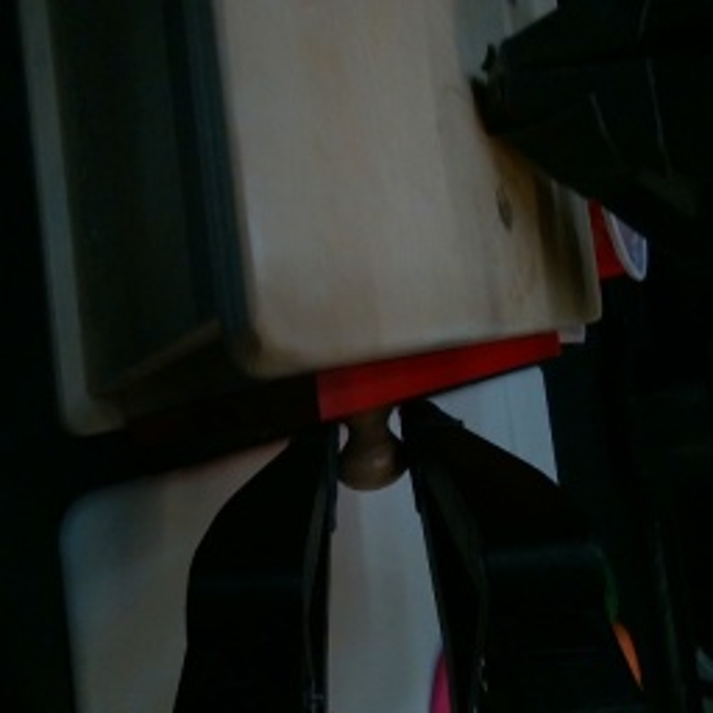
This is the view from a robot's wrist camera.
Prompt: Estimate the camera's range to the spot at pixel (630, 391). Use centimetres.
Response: 49.7 cm

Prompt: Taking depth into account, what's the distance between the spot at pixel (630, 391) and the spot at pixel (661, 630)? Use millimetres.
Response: 232 mm

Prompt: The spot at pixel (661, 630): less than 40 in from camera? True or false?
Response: true

